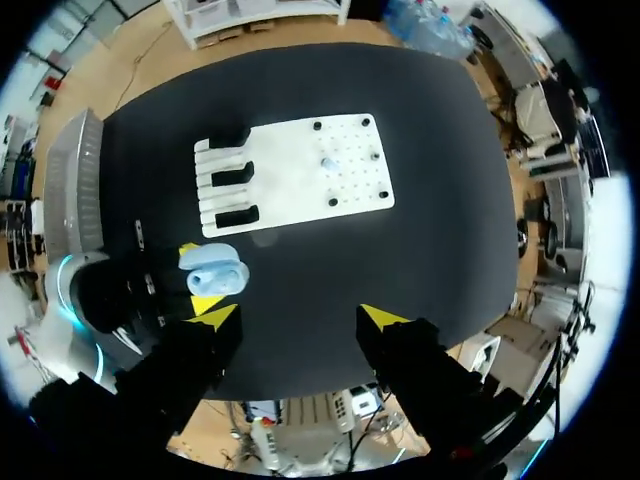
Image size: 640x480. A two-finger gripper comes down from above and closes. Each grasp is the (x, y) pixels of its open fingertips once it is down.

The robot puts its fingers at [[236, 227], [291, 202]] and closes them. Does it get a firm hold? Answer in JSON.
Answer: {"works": false, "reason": "slips"}

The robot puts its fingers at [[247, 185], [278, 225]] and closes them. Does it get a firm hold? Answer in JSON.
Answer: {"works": false, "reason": "slips"}

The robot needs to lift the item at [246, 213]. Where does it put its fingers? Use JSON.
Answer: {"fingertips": [[238, 203], [243, 232]]}

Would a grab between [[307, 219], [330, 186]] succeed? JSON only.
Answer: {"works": false, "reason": "misses"}

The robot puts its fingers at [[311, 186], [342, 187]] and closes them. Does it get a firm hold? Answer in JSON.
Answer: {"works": false, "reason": "misses"}

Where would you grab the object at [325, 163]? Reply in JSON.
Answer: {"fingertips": [[313, 166], [343, 170]]}

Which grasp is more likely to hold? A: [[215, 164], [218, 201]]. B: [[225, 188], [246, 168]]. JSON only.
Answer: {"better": "A", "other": "too_narrow"}

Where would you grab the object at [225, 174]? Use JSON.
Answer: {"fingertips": [[234, 164], [237, 192]]}

